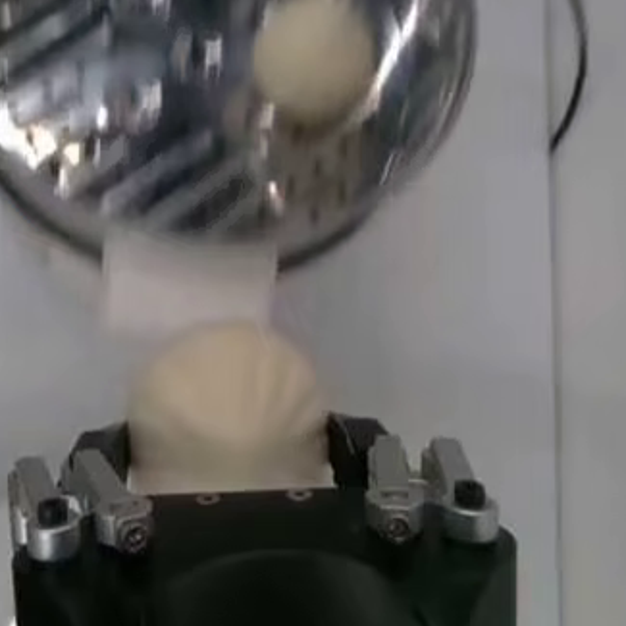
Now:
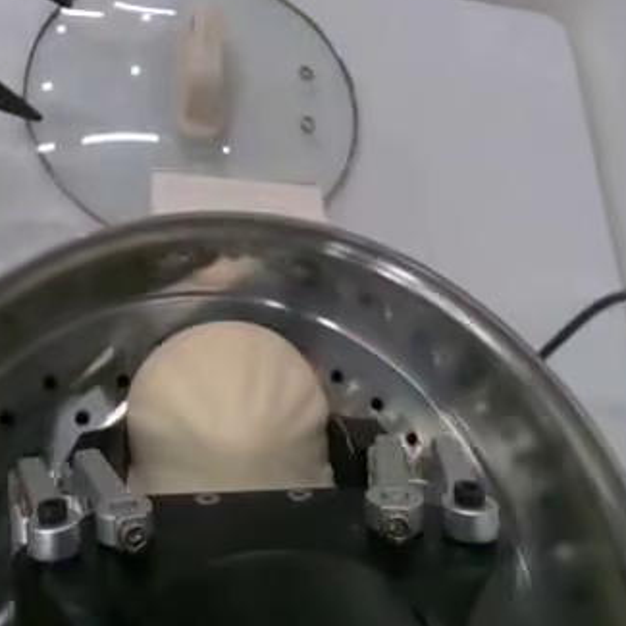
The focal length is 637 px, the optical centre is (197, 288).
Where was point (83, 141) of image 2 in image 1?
out of view
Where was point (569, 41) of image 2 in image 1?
out of view
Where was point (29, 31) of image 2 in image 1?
out of view
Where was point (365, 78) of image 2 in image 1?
out of view
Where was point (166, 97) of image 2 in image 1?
out of view
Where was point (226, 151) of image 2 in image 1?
out of view
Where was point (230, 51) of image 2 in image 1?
out of view
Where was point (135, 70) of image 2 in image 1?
out of view
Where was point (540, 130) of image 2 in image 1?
out of view
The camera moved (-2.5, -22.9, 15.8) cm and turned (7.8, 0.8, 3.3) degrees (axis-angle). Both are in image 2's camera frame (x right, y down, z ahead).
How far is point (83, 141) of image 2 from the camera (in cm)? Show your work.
Match in image 1: out of view, so can't triangulate
Estimated depth: about 49.4 cm
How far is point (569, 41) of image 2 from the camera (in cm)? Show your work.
Match in image 1: out of view, so can't triangulate
Estimated depth: about 63.2 cm
